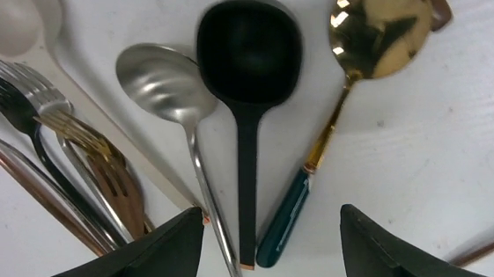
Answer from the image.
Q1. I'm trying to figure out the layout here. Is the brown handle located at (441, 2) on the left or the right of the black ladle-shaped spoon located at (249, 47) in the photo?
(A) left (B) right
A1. B

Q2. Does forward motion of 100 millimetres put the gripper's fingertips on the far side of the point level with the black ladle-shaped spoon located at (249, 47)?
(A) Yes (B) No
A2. A

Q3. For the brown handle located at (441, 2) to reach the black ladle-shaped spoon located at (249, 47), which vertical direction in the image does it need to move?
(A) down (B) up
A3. A

